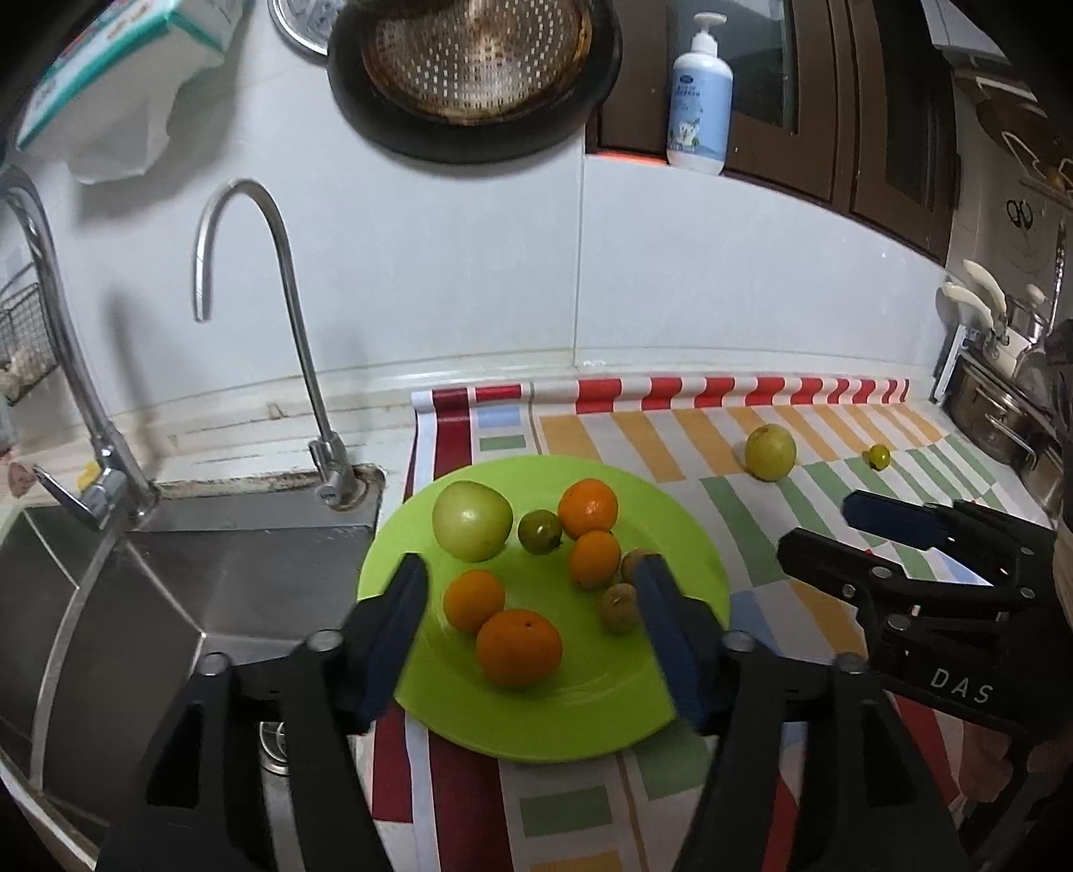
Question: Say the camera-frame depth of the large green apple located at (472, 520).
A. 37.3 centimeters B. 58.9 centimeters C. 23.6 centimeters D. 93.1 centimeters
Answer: C

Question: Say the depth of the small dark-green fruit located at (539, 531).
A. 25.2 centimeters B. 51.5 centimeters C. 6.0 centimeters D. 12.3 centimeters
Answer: A

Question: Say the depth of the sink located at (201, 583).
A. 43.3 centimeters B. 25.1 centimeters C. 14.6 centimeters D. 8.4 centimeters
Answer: B

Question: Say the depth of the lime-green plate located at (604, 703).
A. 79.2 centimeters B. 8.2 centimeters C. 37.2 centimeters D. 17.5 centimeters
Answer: D

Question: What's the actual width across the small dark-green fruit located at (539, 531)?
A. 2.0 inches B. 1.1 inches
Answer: B

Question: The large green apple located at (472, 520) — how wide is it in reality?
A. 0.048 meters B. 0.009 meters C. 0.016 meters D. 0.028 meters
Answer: A

